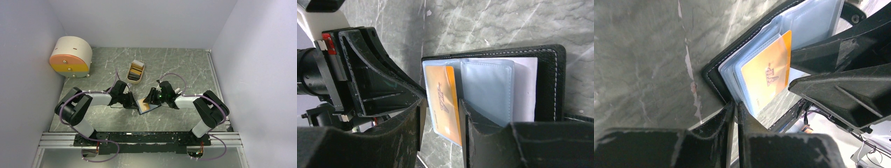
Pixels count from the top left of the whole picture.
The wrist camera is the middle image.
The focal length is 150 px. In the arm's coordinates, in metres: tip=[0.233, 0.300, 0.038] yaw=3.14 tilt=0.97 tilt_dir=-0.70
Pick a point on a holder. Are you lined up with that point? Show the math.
Holder: at (549, 87)
Spot straight below the gripper: (450, 99)
Error right in the image ~ 0.081 m
Error up in the image ~ 0.031 m
Image right, in the arm's axes = (cos(yaw), sin(yaw)) = (cos(3.14), sin(3.14)) = (-1.000, 0.002)
Image up, in the arm's axes = (-sin(yaw), cos(yaw)) = (-0.002, -1.000)
Move = error right * image right + error up * image up = 0.081 * (-1.000, 0.002) + 0.031 * (-0.002, -1.000) = (-0.081, -0.031) m
Goal = tip + move = (0.233, 0.300) + (-0.081, -0.031) = (0.152, 0.269) m
Distance to move = sqrt((-0.081)**2 + (-0.031)**2) = 0.087 m
Lined up (within 0.02 m)? 0.087 >= 0.02, so no
